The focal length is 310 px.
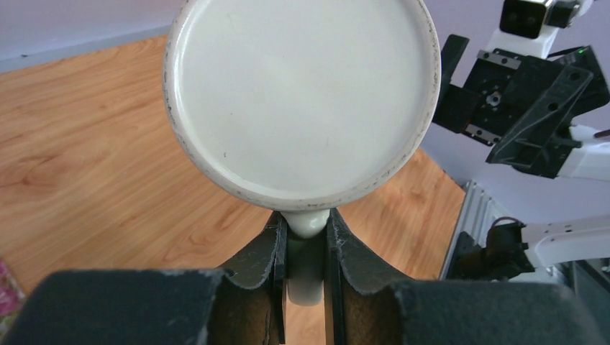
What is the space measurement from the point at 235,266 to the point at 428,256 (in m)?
0.62

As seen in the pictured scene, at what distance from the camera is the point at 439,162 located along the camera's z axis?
0.89m

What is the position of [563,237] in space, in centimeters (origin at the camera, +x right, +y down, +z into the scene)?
(41.3, 10.1, 50.2)

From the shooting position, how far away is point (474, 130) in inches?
14.04

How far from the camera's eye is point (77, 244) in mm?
353

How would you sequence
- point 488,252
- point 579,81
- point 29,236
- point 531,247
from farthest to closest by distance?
point 488,252
point 531,247
point 29,236
point 579,81

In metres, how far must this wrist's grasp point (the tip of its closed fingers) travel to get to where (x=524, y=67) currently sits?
0.30

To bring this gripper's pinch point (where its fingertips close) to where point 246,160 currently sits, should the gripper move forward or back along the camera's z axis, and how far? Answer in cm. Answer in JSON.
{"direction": "back", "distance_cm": 3.9}

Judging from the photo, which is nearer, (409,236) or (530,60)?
(530,60)

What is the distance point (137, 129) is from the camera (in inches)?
18.07

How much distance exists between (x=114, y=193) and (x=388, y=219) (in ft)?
1.55

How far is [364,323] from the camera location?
52mm

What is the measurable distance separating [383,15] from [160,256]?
0.39 metres

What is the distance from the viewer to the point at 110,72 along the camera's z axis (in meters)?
0.48

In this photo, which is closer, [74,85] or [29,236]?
[29,236]

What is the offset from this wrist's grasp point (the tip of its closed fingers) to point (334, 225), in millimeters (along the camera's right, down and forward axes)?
(10, 1, -36)

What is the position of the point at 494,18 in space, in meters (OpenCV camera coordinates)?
(0.392, -0.335, 0.655)

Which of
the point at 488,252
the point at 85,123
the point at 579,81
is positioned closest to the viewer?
the point at 579,81

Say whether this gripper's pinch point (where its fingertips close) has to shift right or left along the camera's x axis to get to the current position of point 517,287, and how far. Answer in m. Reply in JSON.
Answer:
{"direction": "right", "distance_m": 0.024}

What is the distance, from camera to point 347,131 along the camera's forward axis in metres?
0.11

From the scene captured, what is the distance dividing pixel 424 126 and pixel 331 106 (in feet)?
0.11

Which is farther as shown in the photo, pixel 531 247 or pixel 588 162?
pixel 531 247

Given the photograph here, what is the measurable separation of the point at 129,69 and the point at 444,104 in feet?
1.59

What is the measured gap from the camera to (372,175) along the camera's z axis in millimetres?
109

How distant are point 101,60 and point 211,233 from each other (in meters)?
0.33

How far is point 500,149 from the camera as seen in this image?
0.903ft

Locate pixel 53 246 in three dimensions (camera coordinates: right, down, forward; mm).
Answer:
(-285, 79, 341)
